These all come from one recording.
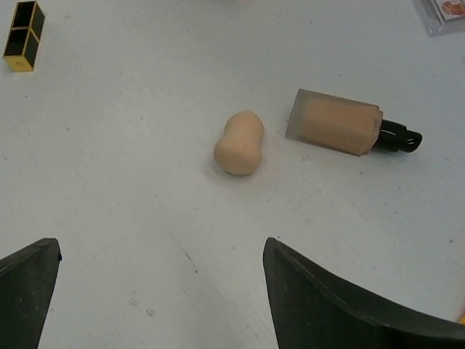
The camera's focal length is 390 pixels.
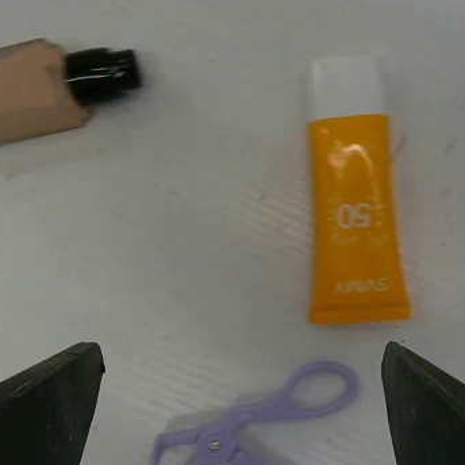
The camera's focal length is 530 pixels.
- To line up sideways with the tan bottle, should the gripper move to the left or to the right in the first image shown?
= right
